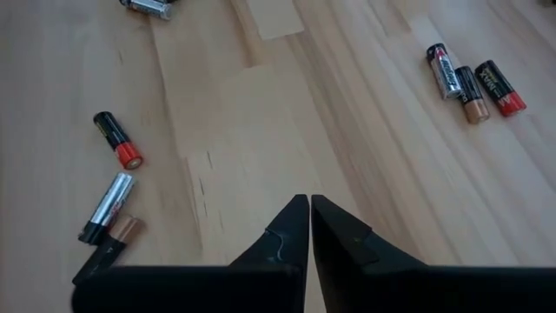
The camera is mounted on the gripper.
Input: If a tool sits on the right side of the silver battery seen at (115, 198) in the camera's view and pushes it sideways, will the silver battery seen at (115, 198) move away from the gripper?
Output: Yes
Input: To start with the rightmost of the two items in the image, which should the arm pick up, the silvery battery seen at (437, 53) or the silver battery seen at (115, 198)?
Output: The silvery battery
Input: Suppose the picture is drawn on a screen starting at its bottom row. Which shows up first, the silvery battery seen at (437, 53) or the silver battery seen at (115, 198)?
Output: The silver battery
